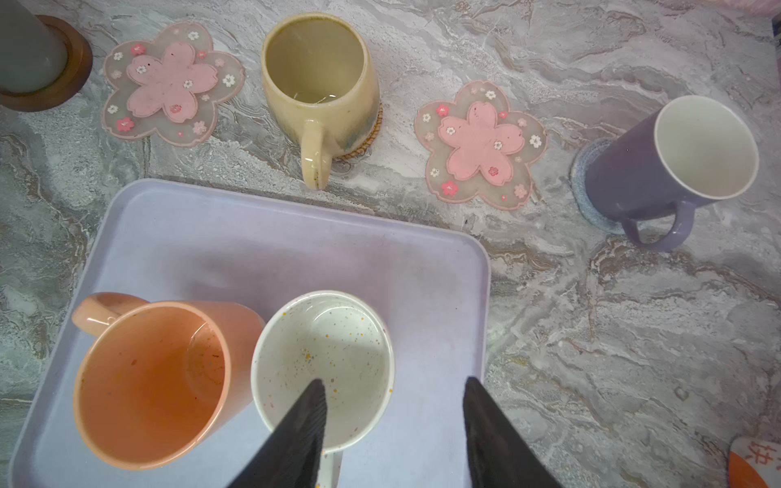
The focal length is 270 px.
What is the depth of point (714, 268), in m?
0.301
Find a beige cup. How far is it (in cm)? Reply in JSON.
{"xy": [321, 87], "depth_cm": 27.5}
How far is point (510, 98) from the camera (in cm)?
33.2
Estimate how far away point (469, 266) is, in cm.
28.4
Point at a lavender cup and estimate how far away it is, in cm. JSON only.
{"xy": [681, 163], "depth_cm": 27.2}
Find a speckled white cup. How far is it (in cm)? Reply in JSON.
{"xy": [323, 338], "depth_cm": 25.7}
